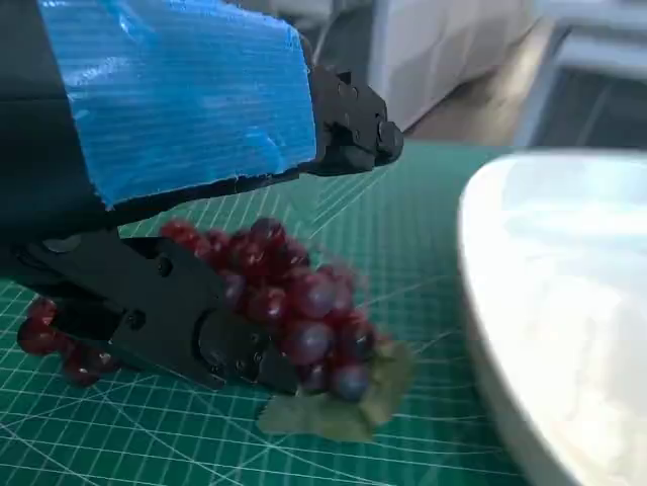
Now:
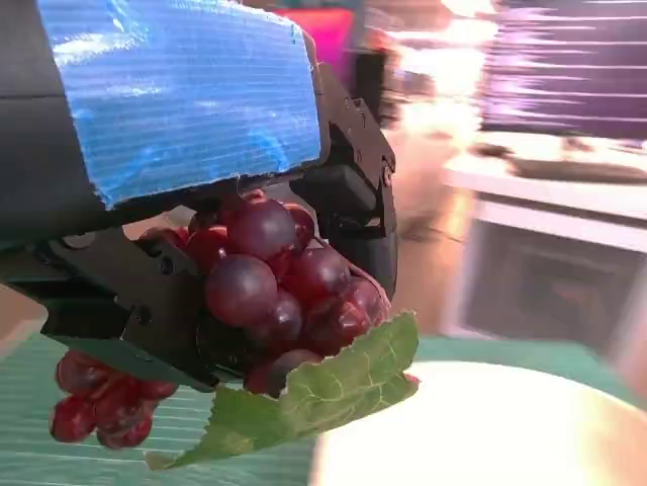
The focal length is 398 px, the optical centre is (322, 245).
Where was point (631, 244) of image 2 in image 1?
out of view
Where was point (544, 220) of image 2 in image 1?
out of view
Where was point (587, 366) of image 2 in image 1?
out of view
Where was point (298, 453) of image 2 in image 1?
[429, 247]
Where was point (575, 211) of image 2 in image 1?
out of view
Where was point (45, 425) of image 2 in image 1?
hidden
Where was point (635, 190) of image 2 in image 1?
out of view
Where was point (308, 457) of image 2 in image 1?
[442, 252]
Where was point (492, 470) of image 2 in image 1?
out of view
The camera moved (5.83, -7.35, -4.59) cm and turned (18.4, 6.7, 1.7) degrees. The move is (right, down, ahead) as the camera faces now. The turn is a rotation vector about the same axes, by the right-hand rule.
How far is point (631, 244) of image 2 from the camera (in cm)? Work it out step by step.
In image 1: out of view, so can't triangulate
Depth by eye ≈ 110.7 cm
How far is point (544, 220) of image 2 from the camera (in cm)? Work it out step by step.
In image 1: out of view, so can't triangulate
Depth by eye ≈ 120.0 cm
